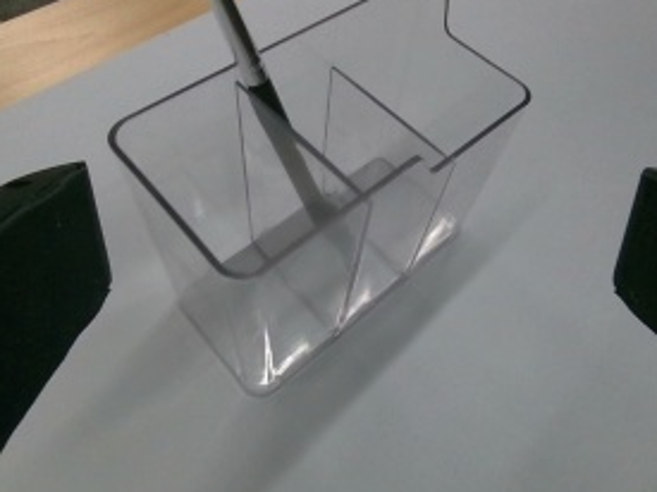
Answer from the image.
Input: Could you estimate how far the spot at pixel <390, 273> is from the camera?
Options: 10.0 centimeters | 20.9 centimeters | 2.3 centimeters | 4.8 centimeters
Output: 20.9 centimeters
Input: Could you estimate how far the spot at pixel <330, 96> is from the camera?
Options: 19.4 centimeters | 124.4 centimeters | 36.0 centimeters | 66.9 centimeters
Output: 19.4 centimeters
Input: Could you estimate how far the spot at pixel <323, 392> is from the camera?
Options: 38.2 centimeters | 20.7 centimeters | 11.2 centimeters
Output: 20.7 centimeters
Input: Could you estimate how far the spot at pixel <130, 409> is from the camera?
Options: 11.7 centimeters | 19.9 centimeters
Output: 19.9 centimeters
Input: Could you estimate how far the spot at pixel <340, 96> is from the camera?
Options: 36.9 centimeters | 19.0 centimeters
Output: 19.0 centimeters
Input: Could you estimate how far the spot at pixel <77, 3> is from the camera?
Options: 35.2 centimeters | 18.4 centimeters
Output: 35.2 centimeters
